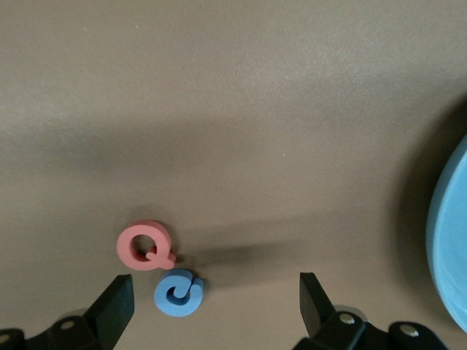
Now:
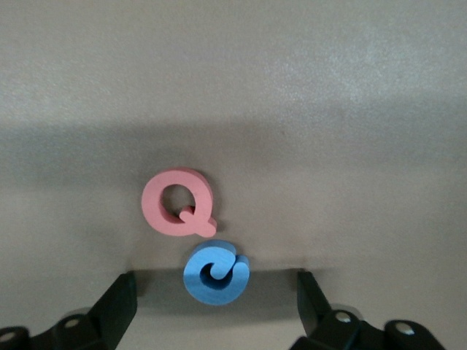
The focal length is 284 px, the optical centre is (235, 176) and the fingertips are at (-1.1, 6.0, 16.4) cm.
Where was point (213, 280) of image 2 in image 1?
[176, 299]
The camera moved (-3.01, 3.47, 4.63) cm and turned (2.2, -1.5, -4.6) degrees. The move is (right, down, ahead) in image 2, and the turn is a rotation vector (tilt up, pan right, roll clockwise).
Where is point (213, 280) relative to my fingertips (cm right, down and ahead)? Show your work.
Match in image 1: (176, 299)
Lens distortion: small
Corrected for the turn = (176, 299) rotated by (-2.2, 1.5, 4.6) degrees = (173, 306)
Disparity in x = 173 − 213 = -40 px
Pixels from centre = 173 − 235 = -62 px
Depth = (focal length × move right − pixels from centre × move ahead) ÷ disparity = (284 × (-3.01) − (-62) × 4.63) ÷ (-40) = (-854.84 − (-287.06)) ÷ (-40) = -567.78 ÷ (-40) = 14.2 cm
Right of the camera = (x − centre x) × depth ÷ focal length = (213 − 235) × 14.2 ÷ 284 = -1.1 cm
Down from the camera = (y − centre y) × depth ÷ focal length = (280 − 176) × 14.2 ÷ 284 = 5.2 cm
Offset = (right, down, depth) − fingertips = (-1.1, 5.2, 14.2) − (-1.1, 6.0, 16.4) = (0.0, -0.8, -2.2) cm
Between the fingers? yes
